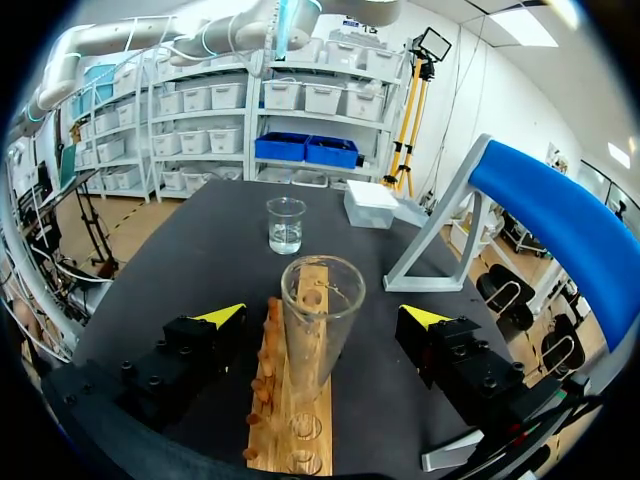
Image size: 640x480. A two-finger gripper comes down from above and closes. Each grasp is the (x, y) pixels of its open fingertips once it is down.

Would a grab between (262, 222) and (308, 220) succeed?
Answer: Yes

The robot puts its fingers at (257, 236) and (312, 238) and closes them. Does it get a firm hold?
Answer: No

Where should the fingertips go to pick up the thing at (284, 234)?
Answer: [[260, 220], [310, 223]]

